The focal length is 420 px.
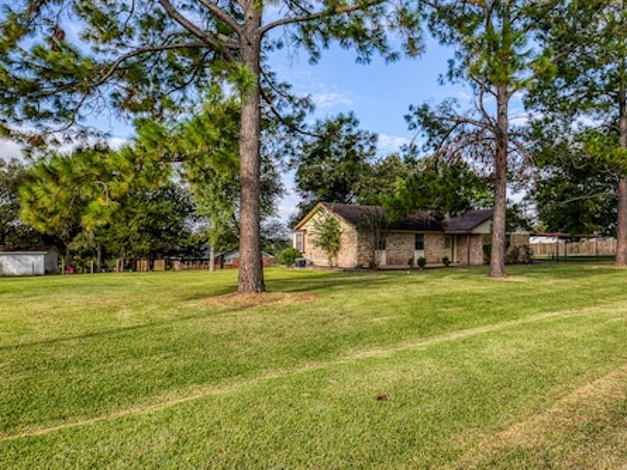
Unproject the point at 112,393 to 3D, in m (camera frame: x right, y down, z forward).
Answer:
(-1.83, 1.46, 3.99)

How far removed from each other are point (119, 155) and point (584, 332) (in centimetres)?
783

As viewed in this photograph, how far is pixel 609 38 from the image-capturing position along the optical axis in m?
15.6

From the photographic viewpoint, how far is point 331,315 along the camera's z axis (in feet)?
24.4

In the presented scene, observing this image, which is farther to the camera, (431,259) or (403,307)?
(431,259)

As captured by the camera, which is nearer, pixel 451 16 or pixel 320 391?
pixel 320 391

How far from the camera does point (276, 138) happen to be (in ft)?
39.4

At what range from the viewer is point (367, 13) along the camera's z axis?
10.1m

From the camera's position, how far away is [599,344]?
502cm

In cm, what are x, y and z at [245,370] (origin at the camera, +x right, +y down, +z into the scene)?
(-72, 148, 458)

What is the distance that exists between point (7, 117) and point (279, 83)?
21.3 ft

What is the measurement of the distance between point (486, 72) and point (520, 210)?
53.4ft

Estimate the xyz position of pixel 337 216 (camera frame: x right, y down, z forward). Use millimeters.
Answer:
(1515, -1112, 24688)

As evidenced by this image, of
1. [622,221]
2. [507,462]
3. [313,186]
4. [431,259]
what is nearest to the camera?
[507,462]

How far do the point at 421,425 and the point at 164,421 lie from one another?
1.92m

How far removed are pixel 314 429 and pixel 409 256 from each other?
74.2 ft

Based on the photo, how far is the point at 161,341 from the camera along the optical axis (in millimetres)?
5845

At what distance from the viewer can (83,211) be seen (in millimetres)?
7336

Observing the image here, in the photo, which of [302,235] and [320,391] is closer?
[320,391]

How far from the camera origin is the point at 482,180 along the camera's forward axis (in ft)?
45.4

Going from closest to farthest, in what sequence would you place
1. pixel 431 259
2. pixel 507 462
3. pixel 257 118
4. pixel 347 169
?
pixel 507 462
pixel 257 118
pixel 347 169
pixel 431 259

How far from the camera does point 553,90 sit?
1852cm

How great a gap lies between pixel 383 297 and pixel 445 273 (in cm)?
771
